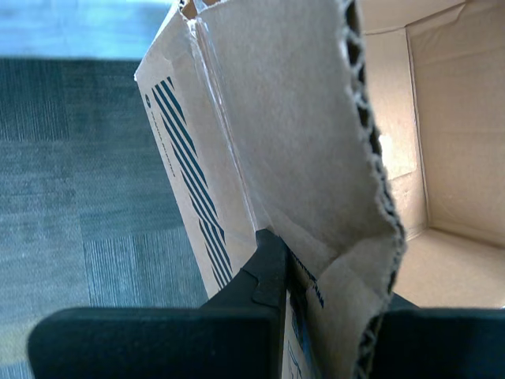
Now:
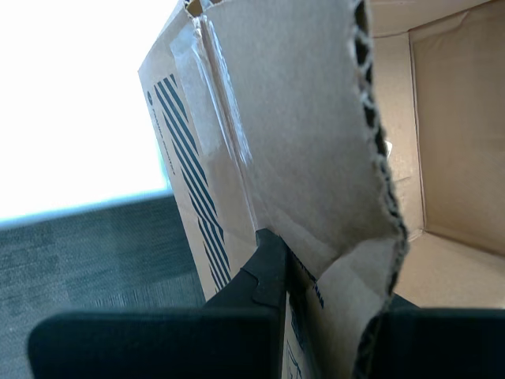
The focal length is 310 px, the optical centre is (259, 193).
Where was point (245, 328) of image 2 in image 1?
on the gripper
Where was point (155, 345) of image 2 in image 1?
on the gripper
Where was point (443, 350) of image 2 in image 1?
on the gripper
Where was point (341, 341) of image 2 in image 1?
on the gripper
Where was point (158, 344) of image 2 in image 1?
on the gripper
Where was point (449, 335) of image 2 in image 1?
on the gripper
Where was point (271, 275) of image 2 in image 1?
on the gripper
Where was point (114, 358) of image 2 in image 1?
on the gripper
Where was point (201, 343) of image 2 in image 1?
on the gripper
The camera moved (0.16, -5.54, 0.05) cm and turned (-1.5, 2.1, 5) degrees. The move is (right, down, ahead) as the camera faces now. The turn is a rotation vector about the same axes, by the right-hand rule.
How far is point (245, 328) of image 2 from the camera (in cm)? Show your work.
In image 1: it moves with the camera, so can't triangulate
Estimated depth ~ 3.3 cm
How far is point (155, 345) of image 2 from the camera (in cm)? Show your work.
In image 1: it moves with the camera, so can't triangulate
Estimated depth ~ 3.4 cm
